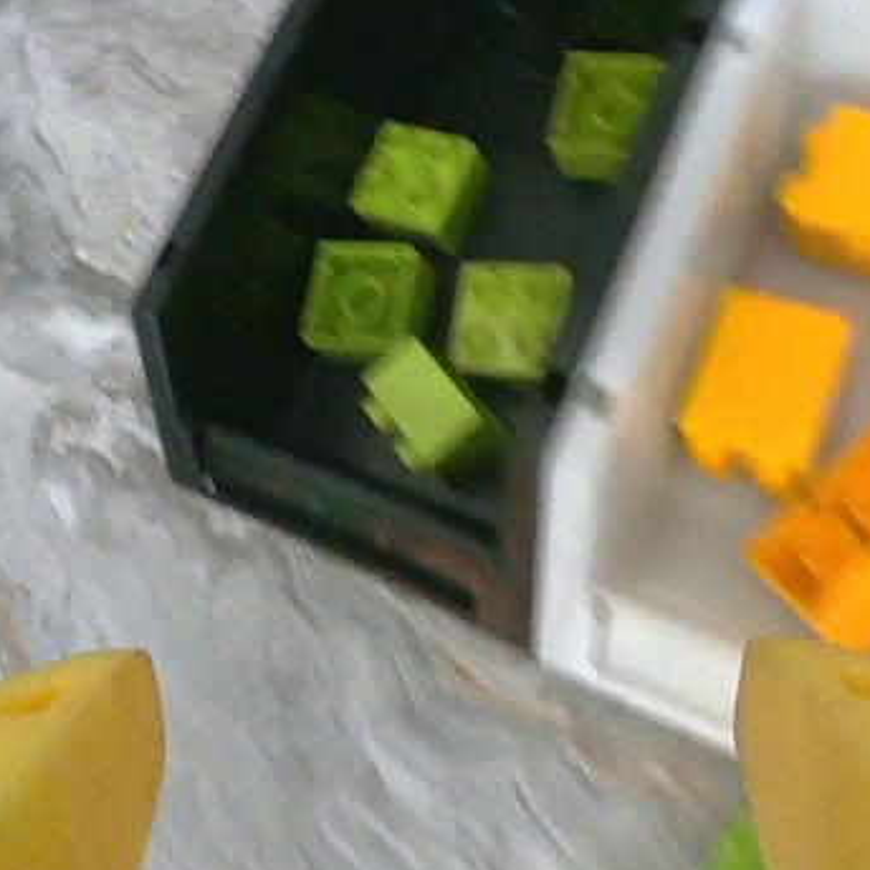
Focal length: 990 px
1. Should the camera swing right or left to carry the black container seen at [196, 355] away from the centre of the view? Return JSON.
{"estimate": "right"}
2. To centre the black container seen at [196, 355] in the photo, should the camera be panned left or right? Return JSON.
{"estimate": "left"}
